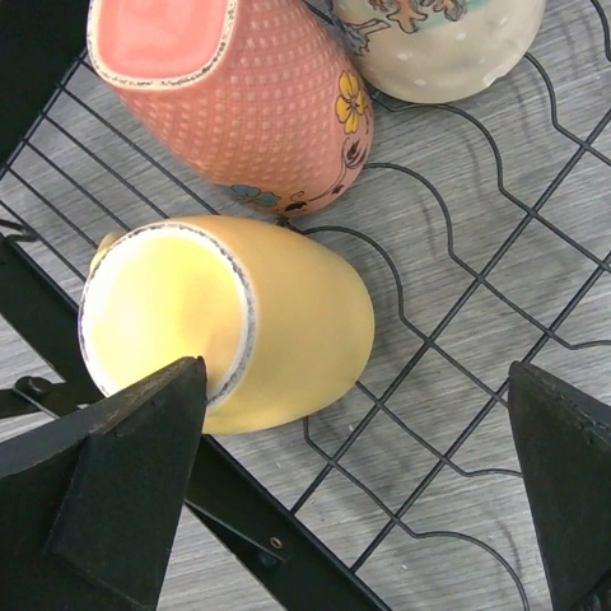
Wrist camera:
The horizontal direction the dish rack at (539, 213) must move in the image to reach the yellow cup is left.
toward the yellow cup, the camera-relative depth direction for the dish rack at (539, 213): closer
